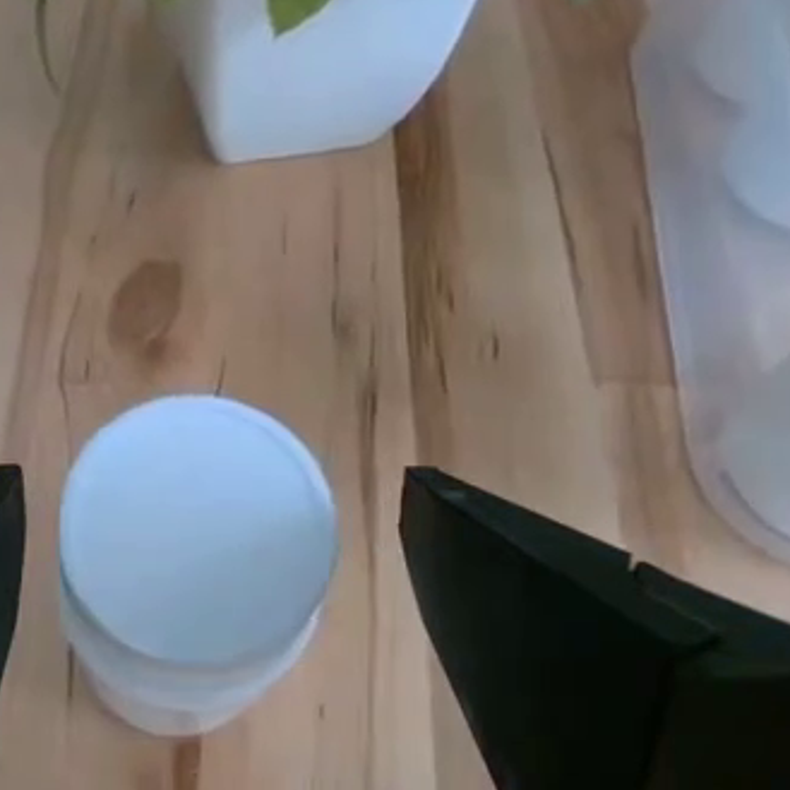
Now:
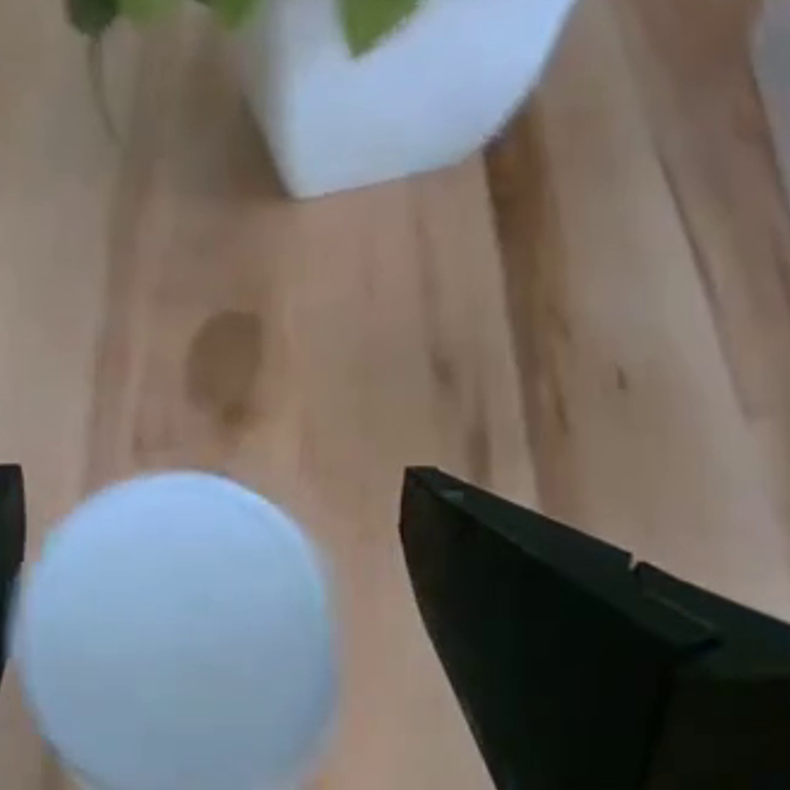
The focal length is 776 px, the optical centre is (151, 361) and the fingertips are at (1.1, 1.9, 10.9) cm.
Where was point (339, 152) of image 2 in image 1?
[262, 123]
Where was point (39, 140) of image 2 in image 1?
out of view
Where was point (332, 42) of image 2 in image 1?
[260, 19]
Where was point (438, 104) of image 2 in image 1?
[351, 87]
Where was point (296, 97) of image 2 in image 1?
[226, 67]
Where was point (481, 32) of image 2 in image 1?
[392, 23]
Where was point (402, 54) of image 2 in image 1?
[321, 36]
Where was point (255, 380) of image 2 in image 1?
[175, 324]
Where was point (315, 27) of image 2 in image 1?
[246, 3]
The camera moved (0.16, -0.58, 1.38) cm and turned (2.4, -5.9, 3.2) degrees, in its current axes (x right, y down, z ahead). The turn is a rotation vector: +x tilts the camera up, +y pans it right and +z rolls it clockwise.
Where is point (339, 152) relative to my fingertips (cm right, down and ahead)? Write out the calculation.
Same point in image 1: (262, 123)
Lens distortion: small
With the camera's turn undone = (262, 123) rotated by (-2.4, 5.9, -3.2) degrees = (330, 146)
Shift in x = 330 - 339 = -9 px, too small to triangulate
Estimated depth ≈ 19.0 cm
Right of the camera = (x - centre x) · depth / focal length = (339 - 151) · 19.0 / 776 = 4.6 cm
Down from the camera = (y - centre y) · depth / focal length = (152 - 361) · 19.0 / 776 = -5.1 cm
From the fingertips = (right, down, depth) - fingertips = (4.6, -5.1, 19.0) - (1.1, 1.9, 10.9) = (3.5, -7.0, 8.1) cm
Between the fingers? no
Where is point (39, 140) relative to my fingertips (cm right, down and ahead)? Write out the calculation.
Same point in image 1: out of view, so can't triangulate
Estimated depth ≈ 24.3 cm
Right of the camera = (x - centre x) · depth / focal length = (39 - 151) · 24.3 / 776 = -3.5 cm
Down from the camera = (y - centre y) · depth / focal length = (140 - 361) · 24.3 / 776 = -6.9 cm
From the fingertips = (right, down, depth) - fingertips = (-3.5, -6.9, 24.3) - (1.1, 1.9, 10.9) = (-4.6, -8.8, 13.4) cm
Between the fingers? no
